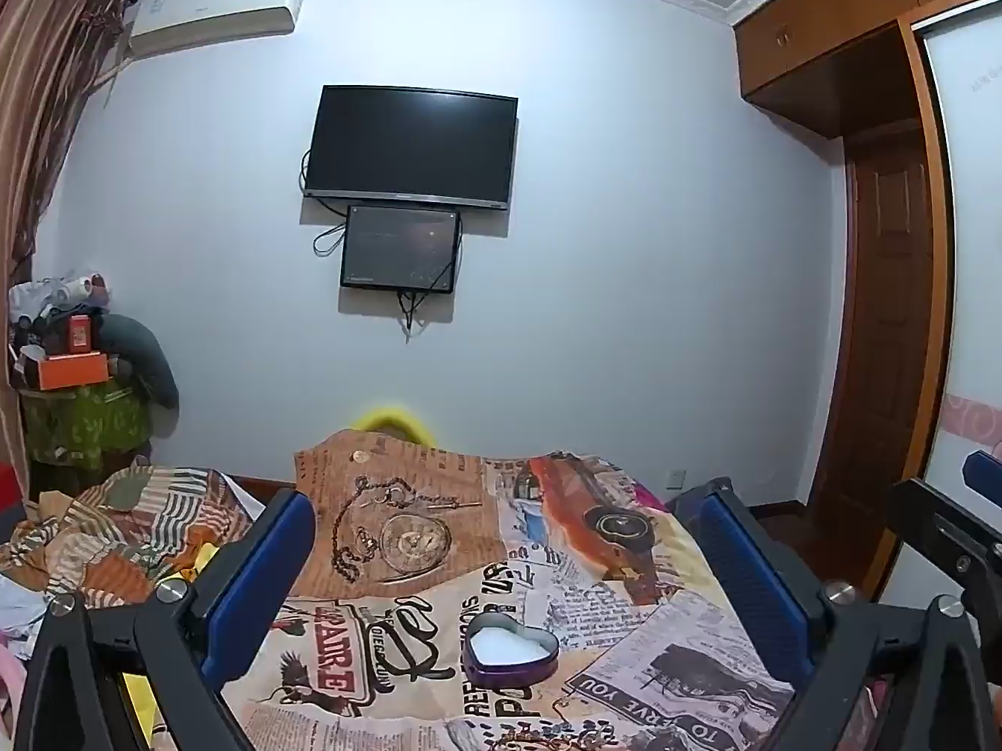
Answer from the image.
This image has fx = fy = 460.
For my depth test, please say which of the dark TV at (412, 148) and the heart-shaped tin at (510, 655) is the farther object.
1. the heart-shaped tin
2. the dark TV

2. the dark TV

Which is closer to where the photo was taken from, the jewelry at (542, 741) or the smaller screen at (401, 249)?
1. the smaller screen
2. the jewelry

2. the jewelry

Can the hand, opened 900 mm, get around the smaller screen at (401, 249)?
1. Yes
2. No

1. Yes

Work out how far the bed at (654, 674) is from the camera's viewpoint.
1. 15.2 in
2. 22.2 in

1. 15.2 in

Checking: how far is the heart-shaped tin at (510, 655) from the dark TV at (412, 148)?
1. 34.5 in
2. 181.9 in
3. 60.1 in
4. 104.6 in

3. 60.1 in

